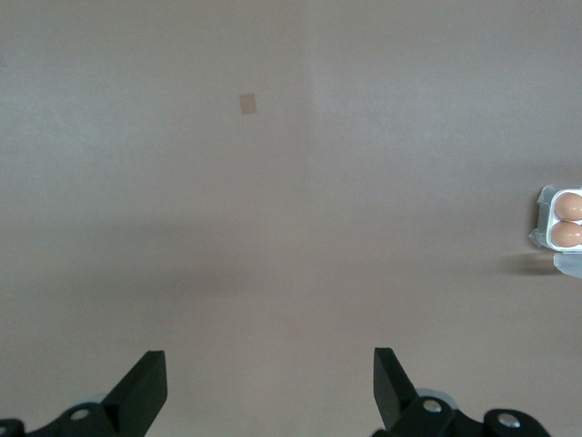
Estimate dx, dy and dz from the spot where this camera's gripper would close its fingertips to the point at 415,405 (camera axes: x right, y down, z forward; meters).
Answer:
(0.048, -0.006, -0.056)

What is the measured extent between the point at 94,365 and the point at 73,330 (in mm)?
73

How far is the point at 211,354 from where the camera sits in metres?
0.614

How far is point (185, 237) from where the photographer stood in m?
0.578

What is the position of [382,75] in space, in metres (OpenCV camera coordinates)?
(0.137, -0.227, 0.541)

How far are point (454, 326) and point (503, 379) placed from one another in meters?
0.143

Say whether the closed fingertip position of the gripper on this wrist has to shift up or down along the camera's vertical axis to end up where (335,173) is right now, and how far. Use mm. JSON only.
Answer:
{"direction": "up", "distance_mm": 141}

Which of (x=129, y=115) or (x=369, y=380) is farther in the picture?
(x=369, y=380)

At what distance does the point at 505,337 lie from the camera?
619mm

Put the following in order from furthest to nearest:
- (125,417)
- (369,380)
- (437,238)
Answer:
(369,380) → (437,238) → (125,417)

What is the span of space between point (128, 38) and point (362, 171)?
16.13 inches

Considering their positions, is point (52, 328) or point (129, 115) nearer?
point (129, 115)

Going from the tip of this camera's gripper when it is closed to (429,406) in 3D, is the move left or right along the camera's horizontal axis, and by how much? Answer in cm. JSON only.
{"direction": "right", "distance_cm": 5.1}

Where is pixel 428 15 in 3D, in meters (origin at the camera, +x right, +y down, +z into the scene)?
(0.204, -0.312, 0.528)

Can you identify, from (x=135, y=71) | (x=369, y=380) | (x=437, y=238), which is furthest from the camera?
(x=369, y=380)

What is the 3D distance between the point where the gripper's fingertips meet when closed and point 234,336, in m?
0.474

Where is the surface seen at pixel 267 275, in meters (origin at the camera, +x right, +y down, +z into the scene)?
(-0.044, 0.089, 0.591)

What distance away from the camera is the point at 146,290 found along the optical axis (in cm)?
59.2

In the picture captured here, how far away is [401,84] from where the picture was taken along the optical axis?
0.544 metres

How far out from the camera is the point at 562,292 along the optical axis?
1.993 feet

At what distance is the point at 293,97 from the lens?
0.544 m

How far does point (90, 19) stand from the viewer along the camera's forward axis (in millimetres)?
520

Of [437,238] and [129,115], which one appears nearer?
[129,115]

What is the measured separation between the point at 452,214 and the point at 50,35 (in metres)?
0.683

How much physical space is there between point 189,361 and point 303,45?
556 millimetres

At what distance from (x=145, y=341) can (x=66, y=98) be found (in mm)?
414

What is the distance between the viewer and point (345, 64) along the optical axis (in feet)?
1.762
